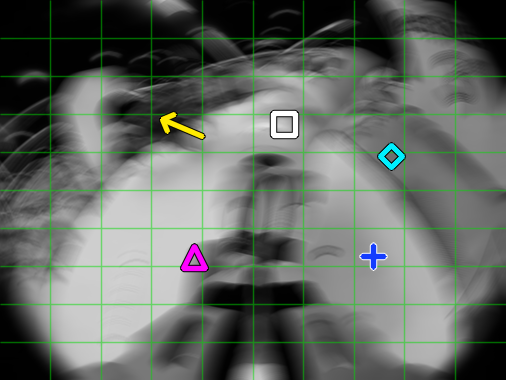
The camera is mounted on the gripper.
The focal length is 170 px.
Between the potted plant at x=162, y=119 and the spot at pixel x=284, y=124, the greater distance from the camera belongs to the potted plant at x=162, y=119.
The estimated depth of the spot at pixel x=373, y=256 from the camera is 19.4 centimeters.
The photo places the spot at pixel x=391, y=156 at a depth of 30.7 centimeters.
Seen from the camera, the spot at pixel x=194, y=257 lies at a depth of 27.2 centimeters.
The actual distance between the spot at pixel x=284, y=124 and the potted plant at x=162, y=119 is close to 51.8 centimeters.
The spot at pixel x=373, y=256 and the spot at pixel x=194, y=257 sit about 30.2 centimeters from each other.
